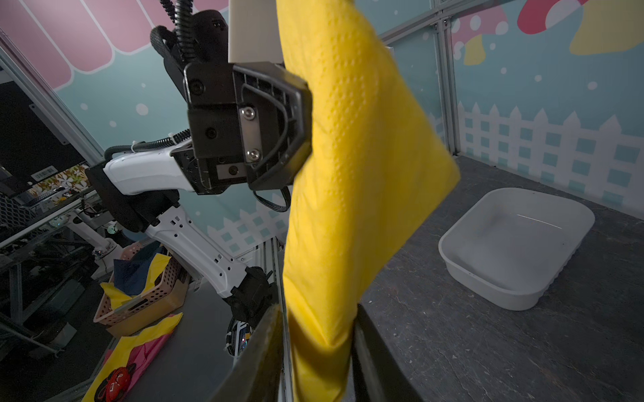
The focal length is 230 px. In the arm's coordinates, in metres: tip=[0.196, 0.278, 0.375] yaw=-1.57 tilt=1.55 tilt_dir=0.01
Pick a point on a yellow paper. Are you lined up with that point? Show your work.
Yellow paper: pixel (356, 165)
Going straight down, the gripper lands at: (314, 320)
Gap right in the image ≈ 0.033 m
Gap up in the image ≈ -0.009 m (measured in the arm's xy plane; from this camera angle, the point appears above the landing spot)
Image right, in the arm's axes = (cos(yaw), sin(yaw)) = (cos(-1.57), sin(-1.57)) = (0.001, -1.000)
Image up, in the arm's axes = (-sin(yaw), cos(yaw)) = (1.000, 0.001)
Move = gap right × image right + gap up × image up = 0.033 × (0.001, -1.000) + (-0.009) × (1.000, 0.001) = (-0.009, -0.033) m
New position = tip + move = (0.196, 0.278) + (-0.009, -0.033) = (0.187, 0.245) m
Length of the move = √((-0.009)² + (-0.033)²) = 0.034 m
Lined up (within 0.02 m)? 0.034 ≥ 0.02, so no
